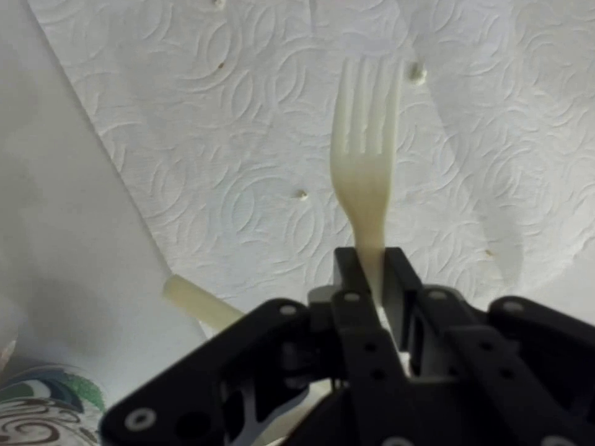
range the napkin at <255, 142> to the fork at <364, 173> (centimetres):
8.8
the napkin at <255, 142> depth from viewpoint (centimetres):
24.1
larger camera distance the fork at <364, 173> or pixel <502, 104>:
pixel <502, 104>
